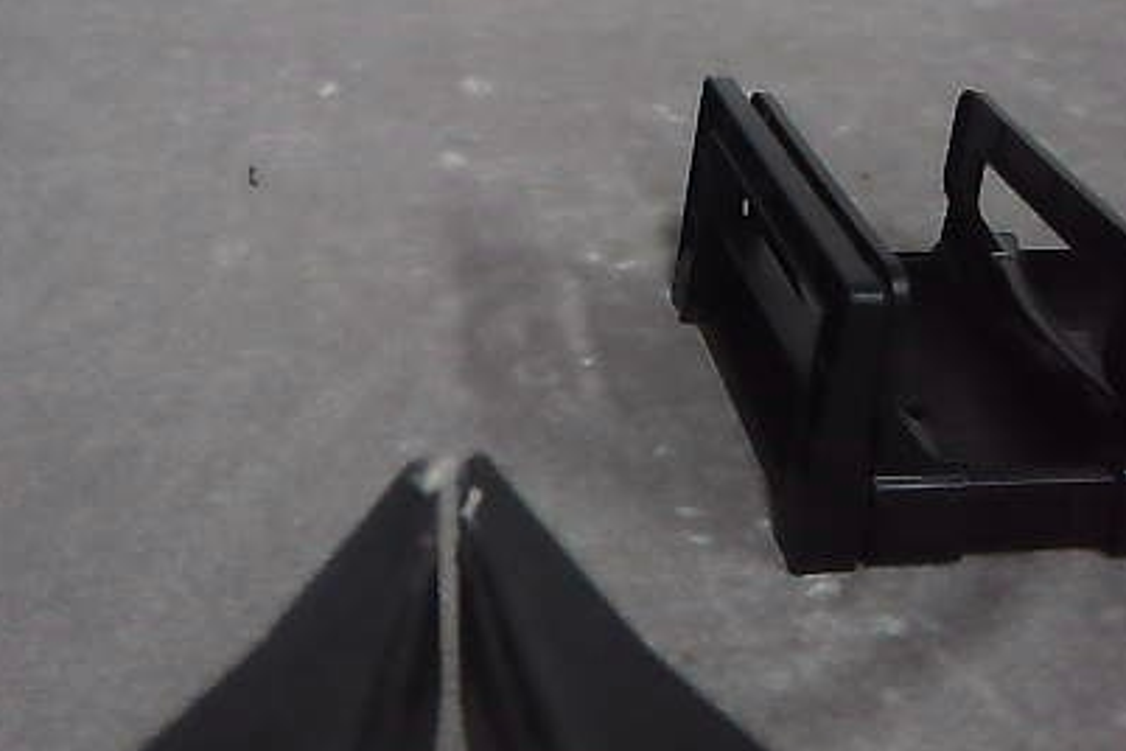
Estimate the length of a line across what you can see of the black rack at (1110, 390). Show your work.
Actual span ≈ 12.1 cm
Opposite edges: (998, 107), (998, 550)
Apparent span = 550 − 107 = 443 px
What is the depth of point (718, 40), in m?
0.613
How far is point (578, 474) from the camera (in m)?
0.332
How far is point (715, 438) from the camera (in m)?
0.348
